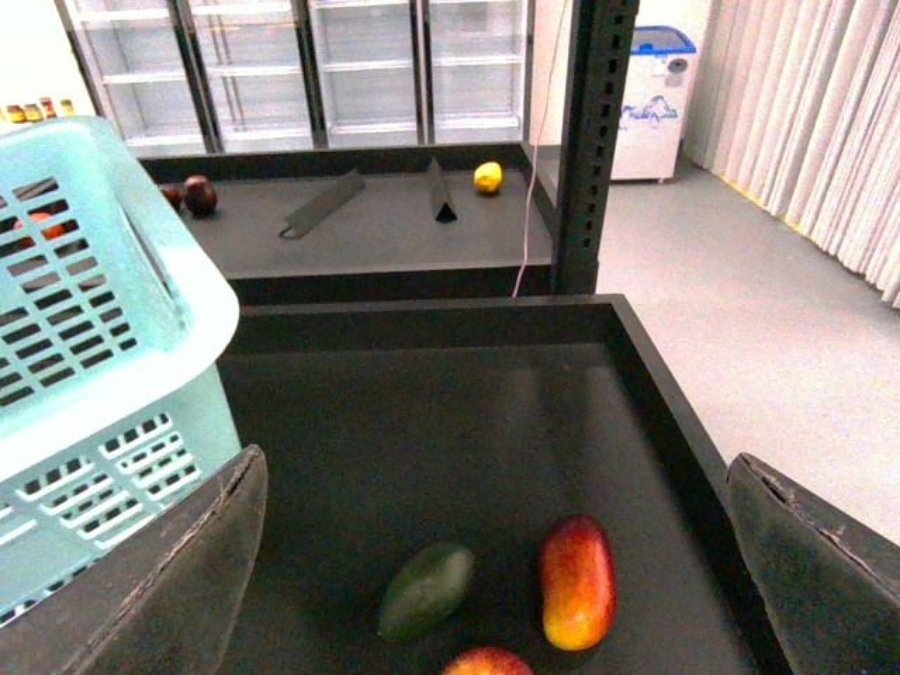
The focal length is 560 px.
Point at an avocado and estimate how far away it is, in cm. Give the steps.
Pixel: (425, 592)
Opposite edges: (383, 637), (466, 547)
Apparent span = √((466 − 383)² + (637 − 547)²) = 122 px
True span ≈ 9.9 cm
Distance = focal length × true span / apparent span = 560 × 9.9 / 122 = 45.4 cm
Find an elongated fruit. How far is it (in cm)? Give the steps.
Pixel: (577, 580)
Opposite edges: (541, 584), (615, 580)
Apparent span = √((615 − 541)² + (584 − 580)²) = 74 px
True span ≈ 6.3 cm
Distance = focal length × true span / apparent span = 560 × 6.3 / 74 = 47.7 cm
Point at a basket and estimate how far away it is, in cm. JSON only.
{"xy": [85, 281], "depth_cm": 43.2}
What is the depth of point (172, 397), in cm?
20.7
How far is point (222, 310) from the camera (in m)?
0.229
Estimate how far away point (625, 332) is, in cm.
76.2
